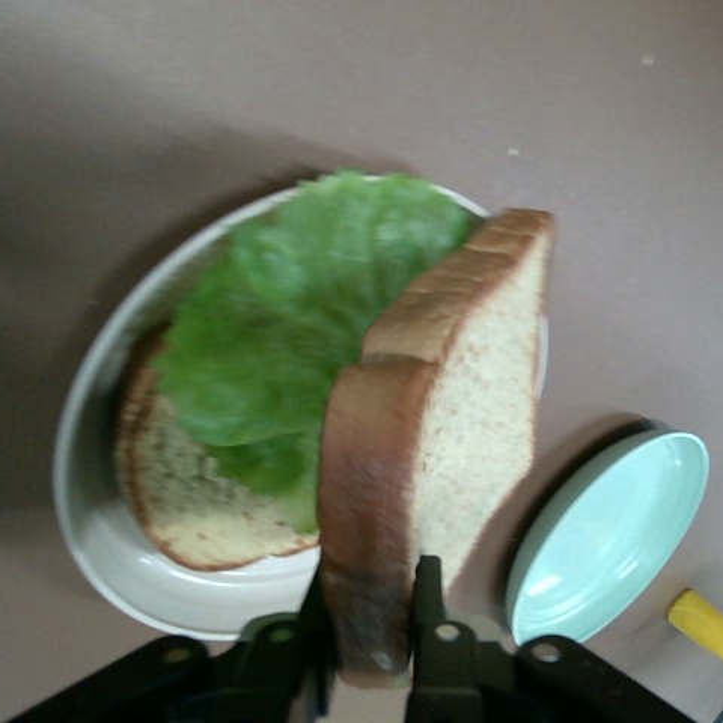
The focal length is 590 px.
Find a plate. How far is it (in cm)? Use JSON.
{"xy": [615, 520], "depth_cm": 45.4}
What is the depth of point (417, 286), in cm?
14.8
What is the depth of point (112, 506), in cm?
19.9
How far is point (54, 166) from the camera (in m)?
0.156
